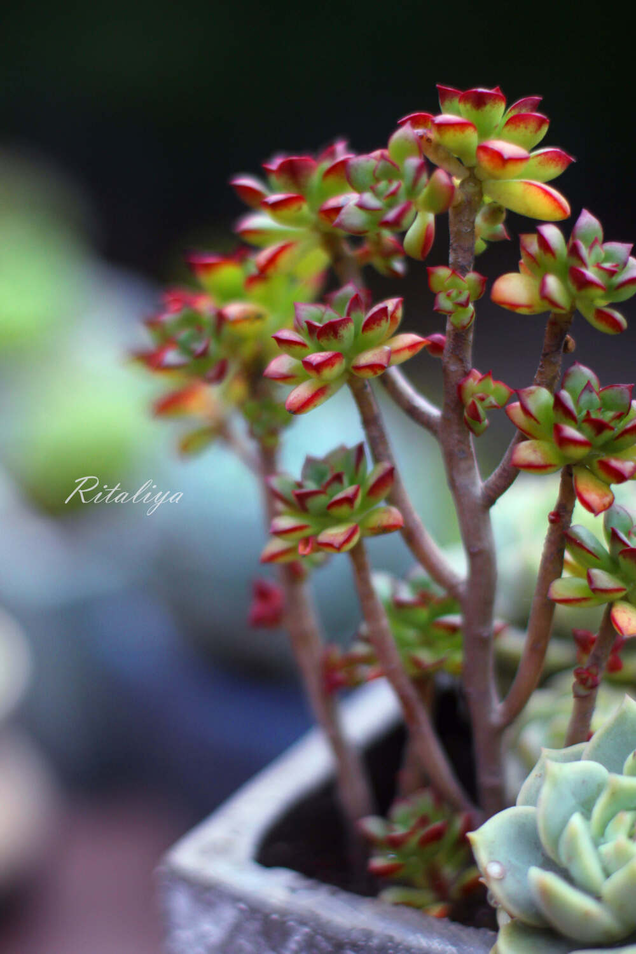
1. I'd like the distance from the camera to the green succulent leaf located at column 512, row 860. Use centimetres. Round it.
27 centimetres
2. If I drew a straight line from the surface at column 281, row 250 to the pointed leaf located at column 528, row 198, how long would it be, in centimetres? Round it.
6 centimetres
3. Is the succulent plant located at column 410, row 631 more remote from the camera than the surface at column 537, row 179?
Yes
4. Checking: how far is the thin stem located at column 473, row 528 from my camera right now, in centimetres? Round it.
30 centimetres
5. Work out whether the surface at column 633, row 418 or the surface at column 563, row 637 is the more distant one.
The surface at column 563, row 637
6. How far away does the pointed leaf located at column 528, row 198 sit from the point where this was shot, in centimetres? Round it.
27 centimetres
7. In this picture, how far from the camera is the surface at column 281, row 250, in centimetres? Round it.
31 centimetres
8. Calculate the distance from the succulent plant located at column 410, row 631 to the surface at column 537, row 179. Use centimetres. Round it.
12 centimetres
